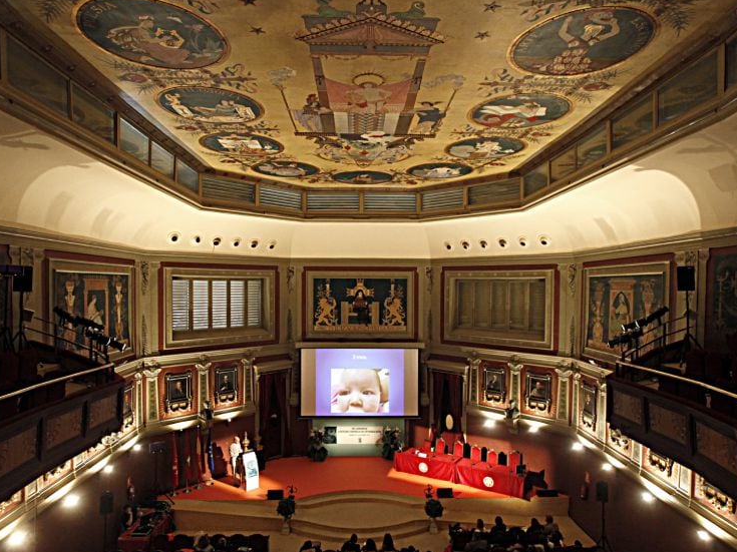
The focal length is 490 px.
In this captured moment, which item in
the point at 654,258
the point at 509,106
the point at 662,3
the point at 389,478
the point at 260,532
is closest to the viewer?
the point at 662,3

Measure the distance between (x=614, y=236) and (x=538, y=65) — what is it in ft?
20.0

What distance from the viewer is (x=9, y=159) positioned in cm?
698

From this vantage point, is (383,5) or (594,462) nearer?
(383,5)

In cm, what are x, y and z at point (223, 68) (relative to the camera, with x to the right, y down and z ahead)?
(-209, -297, 708)

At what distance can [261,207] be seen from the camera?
14.1 meters

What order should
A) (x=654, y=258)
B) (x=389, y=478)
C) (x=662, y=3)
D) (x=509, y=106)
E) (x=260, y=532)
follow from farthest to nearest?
(x=389, y=478), (x=260, y=532), (x=654, y=258), (x=509, y=106), (x=662, y=3)

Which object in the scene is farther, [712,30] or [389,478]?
[389,478]

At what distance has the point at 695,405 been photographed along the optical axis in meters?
6.54

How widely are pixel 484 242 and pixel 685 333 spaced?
21.9 feet

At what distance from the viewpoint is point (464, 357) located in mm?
16164

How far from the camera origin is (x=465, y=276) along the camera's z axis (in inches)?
651

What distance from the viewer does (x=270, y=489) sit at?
14.2m

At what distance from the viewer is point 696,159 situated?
753cm

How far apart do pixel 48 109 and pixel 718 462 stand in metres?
9.50

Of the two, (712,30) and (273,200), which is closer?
(712,30)

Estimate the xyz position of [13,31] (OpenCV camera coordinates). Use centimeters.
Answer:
(-424, -291, 583)

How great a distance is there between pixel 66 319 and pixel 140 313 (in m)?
4.50

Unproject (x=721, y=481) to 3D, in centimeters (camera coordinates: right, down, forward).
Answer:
(419, 245, 588)

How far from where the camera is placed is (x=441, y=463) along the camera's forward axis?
49.9 feet

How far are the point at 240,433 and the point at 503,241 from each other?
1023 cm

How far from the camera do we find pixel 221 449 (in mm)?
15030

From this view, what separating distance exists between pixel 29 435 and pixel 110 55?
16.8 ft
